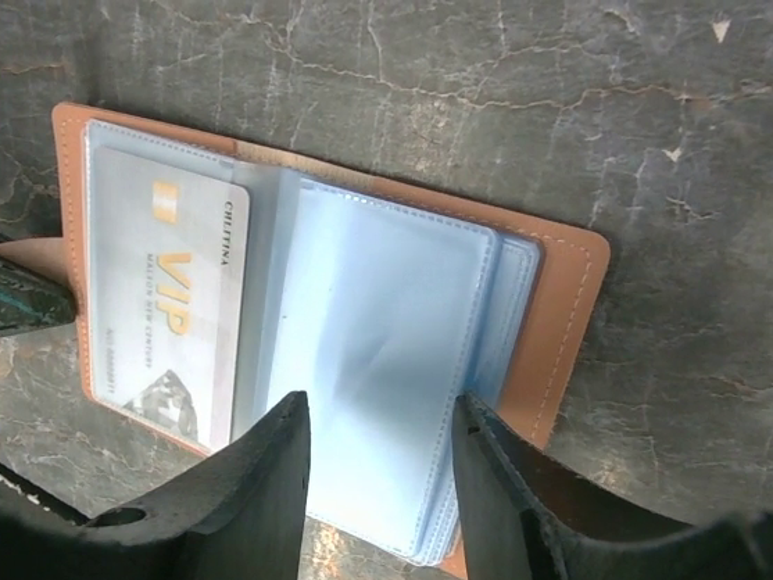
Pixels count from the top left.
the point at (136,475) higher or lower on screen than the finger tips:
Lower
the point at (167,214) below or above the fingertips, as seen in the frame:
Above
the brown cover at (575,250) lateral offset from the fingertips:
Right by 45 mm
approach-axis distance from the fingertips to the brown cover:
21 mm
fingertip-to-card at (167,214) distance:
81 mm
